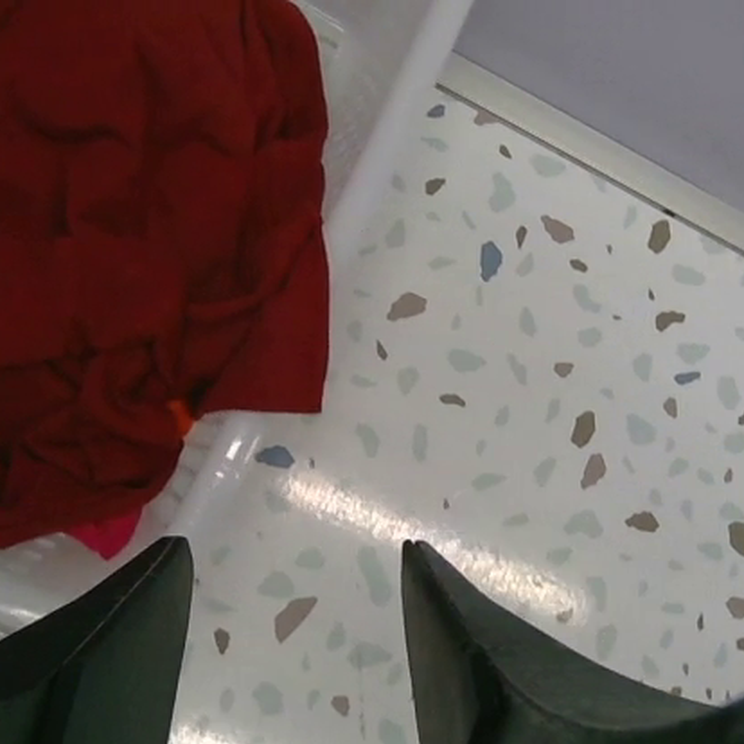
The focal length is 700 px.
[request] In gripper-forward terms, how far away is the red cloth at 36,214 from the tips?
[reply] Something like 13.7 cm.
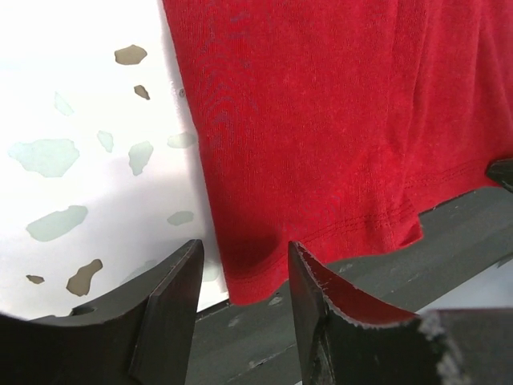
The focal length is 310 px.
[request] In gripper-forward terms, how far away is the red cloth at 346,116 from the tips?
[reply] Something like 4.8 cm.
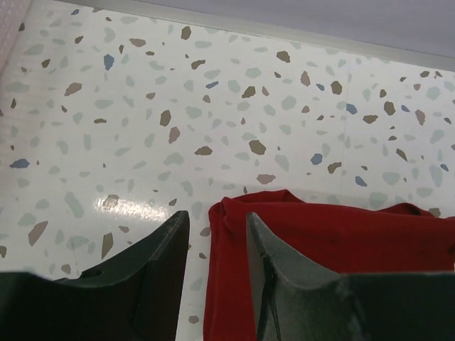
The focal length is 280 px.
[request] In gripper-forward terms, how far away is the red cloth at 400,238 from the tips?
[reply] Something like 5.0 cm.
